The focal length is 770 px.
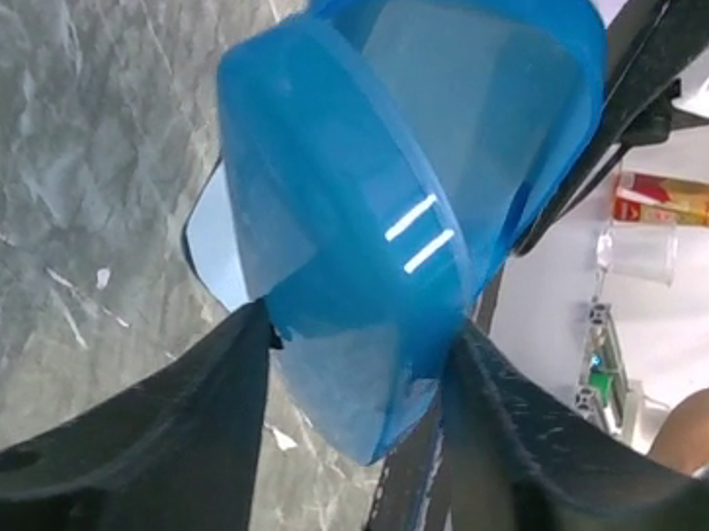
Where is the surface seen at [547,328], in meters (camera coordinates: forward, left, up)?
(0.804, -0.204, -0.067)

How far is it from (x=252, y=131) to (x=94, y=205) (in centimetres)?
15.5

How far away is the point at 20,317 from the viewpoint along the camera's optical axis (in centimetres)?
22.8

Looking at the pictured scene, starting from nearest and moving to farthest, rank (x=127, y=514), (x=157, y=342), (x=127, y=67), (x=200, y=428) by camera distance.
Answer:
(x=127, y=514) < (x=200, y=428) < (x=127, y=67) < (x=157, y=342)

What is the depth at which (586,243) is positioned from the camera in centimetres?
95.5

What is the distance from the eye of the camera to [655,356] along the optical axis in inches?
63.62

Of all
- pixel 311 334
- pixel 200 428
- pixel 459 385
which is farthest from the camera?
pixel 311 334

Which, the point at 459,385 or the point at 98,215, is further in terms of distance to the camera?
the point at 98,215

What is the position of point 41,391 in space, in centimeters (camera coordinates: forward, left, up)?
(23.8, 9.5, -3.8)

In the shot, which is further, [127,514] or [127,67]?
[127,67]

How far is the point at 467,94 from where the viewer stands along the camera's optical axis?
12.3 centimetres

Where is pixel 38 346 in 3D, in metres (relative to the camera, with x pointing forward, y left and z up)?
(0.235, 0.095, -0.024)

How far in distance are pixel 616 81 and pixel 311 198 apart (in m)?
0.081

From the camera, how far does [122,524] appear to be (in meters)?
0.066

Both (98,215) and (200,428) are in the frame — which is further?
(98,215)

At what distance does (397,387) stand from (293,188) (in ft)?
0.142

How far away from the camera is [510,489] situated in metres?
0.069

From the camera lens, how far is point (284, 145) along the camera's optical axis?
10.9 centimetres

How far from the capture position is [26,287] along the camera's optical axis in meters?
0.229

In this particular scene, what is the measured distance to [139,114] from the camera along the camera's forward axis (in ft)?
0.866

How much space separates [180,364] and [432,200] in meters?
0.044

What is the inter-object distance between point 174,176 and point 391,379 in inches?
6.83

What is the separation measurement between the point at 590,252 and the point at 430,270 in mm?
919
